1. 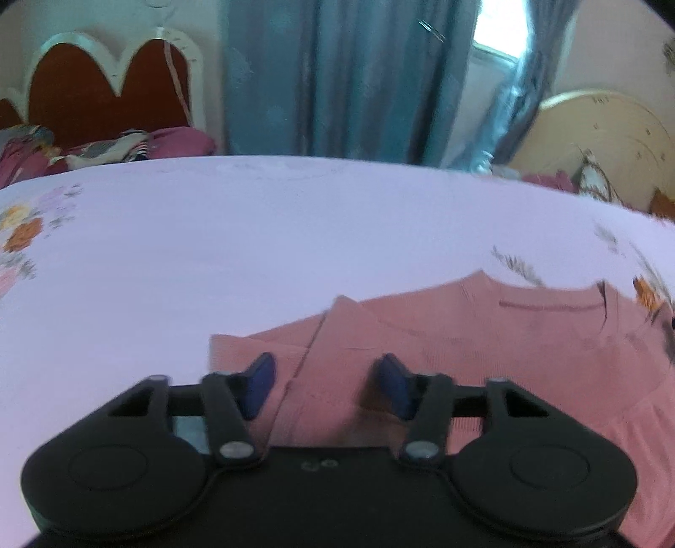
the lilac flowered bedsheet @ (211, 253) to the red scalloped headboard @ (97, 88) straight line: 132.7 cm.
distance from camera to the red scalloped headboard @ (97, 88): 82.9 cm.
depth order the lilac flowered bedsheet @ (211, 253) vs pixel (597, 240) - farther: Pixel (597, 240).
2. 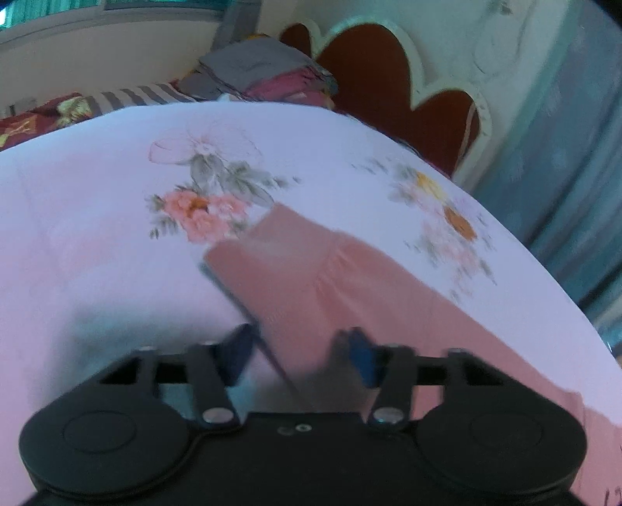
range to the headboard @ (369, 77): 121.5 cm.
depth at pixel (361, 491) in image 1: 5.0 cm.
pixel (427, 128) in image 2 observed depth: 115.5 cm.
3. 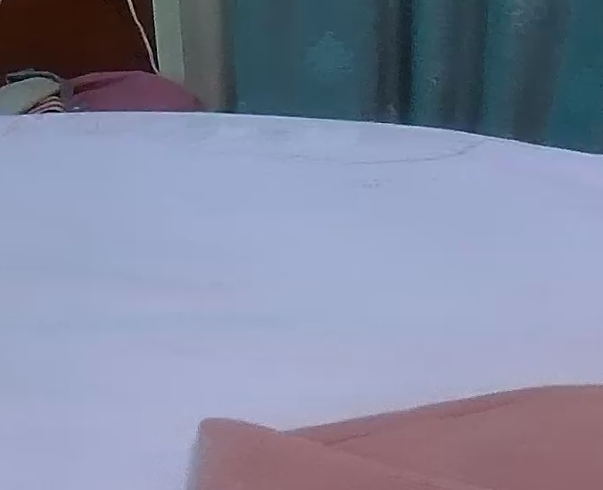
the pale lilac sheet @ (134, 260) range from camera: 26.1 cm.
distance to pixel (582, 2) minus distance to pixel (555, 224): 73.0 cm.
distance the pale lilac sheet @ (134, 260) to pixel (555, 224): 18.7 cm.
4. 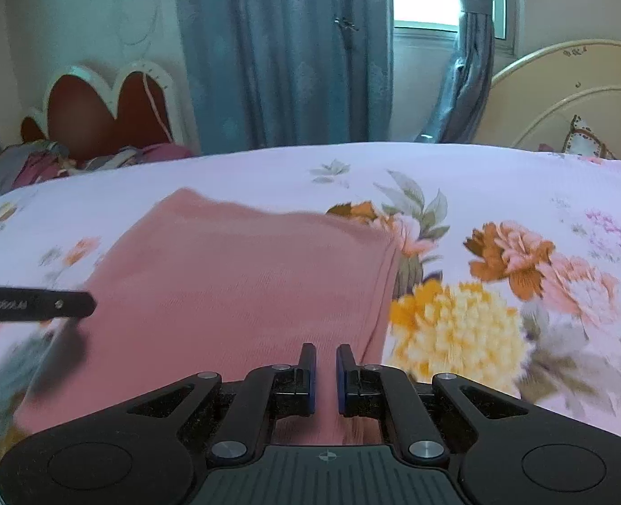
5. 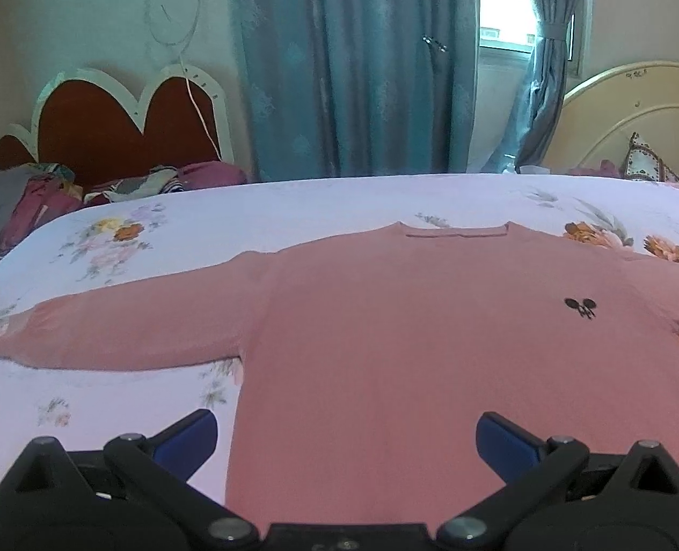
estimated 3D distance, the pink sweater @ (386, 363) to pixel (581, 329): 22.9 cm.
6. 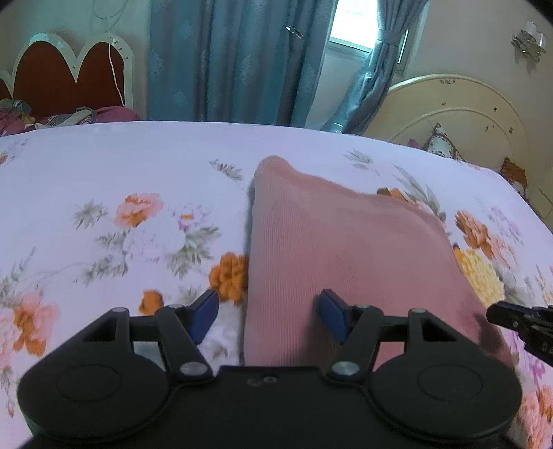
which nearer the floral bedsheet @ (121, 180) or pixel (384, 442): Pixel (384, 442).
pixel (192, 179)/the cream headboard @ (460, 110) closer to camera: Pixel (192, 179).
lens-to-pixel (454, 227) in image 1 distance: 28.4 cm.
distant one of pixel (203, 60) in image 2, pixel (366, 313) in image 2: Pixel (203, 60) in image 2.
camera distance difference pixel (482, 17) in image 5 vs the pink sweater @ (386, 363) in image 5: 84.4 cm.
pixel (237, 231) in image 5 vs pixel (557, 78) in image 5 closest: Pixel (237, 231) in image 5.
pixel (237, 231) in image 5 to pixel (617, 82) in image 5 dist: 162.1 cm.
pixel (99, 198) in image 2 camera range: 16.6 cm.
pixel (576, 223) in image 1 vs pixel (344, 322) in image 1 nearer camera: Pixel (344, 322) in image 1.
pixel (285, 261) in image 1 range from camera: 23.0 cm.
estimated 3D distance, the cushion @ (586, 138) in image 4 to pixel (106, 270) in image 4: 149.4 cm.
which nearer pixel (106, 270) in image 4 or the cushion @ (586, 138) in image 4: Pixel (106, 270) in image 4.
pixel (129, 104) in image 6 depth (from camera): 111.6 cm.
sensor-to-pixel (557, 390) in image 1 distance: 16.4 cm.
